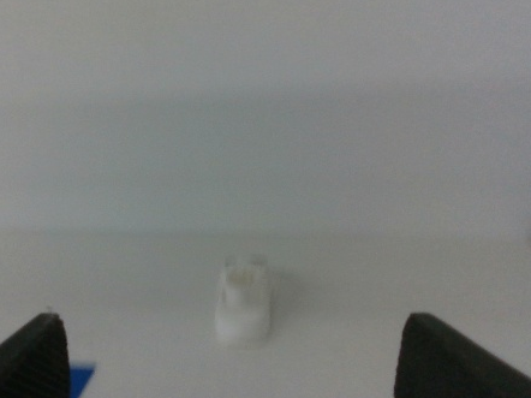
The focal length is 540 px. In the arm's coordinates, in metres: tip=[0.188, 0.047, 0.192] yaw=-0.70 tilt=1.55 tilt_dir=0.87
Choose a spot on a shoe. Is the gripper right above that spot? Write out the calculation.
Shoe: pixel (245, 303)
Going straight down, the gripper lands: below the image
Gap right in the image ~ 0.022 m
Gap up in the image ~ 0.317 m
Image right, in the arm's axes = (cos(yaw), sin(yaw)) = (cos(-0.70), sin(-0.70)) = (0.765, -0.644)
Image up, in the arm's axes = (-sin(yaw), cos(yaw)) = (0.644, 0.765)
Move = gap right * image right + gap up * image up = 0.022 * (0.765, -0.644) + 0.317 * (0.644, 0.765) = (0.221, 0.228) m
Goal = tip + move = (0.188, 0.047) + (0.221, 0.228) = (0.409, 0.275) m
Distance to move = sqrt(0.221**2 + 0.228**2) = 0.318 m
Lined up (within 0.02 m)? 0.318 >= 0.02, so no
